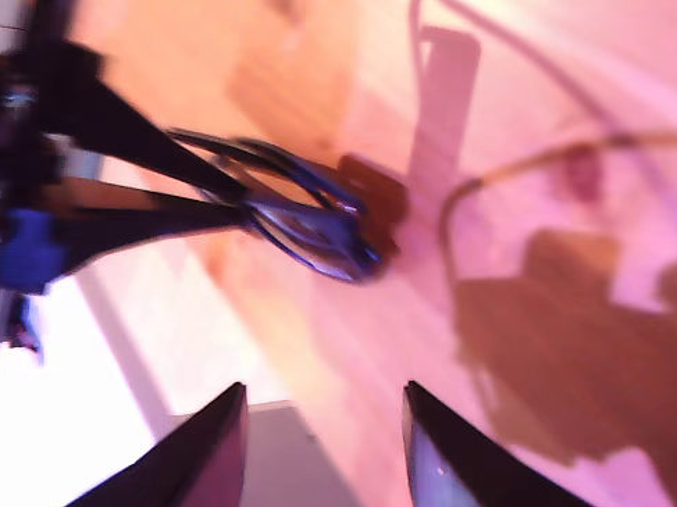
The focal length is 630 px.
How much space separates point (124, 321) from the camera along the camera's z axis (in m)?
0.423

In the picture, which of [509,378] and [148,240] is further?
[148,240]

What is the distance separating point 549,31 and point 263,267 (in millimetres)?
160

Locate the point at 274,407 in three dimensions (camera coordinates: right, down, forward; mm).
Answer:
(-30, 72, 290)

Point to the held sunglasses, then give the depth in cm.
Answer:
[306, 211], 22.6 cm

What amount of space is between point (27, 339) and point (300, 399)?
0.368 metres

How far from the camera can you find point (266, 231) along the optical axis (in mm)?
254

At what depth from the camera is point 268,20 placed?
281mm

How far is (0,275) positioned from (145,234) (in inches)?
1.94

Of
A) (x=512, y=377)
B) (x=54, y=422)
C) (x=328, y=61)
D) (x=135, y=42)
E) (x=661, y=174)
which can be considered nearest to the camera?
(x=661, y=174)

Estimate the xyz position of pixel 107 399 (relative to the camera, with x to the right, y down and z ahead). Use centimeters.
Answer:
(-15.8, 10.0, 42.3)

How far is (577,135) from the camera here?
17.7 cm

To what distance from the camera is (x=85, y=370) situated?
45.0cm

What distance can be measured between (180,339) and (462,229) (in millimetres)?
209

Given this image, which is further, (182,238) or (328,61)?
(182,238)

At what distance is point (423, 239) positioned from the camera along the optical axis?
218mm

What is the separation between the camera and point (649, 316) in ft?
0.536

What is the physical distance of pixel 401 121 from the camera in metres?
0.224
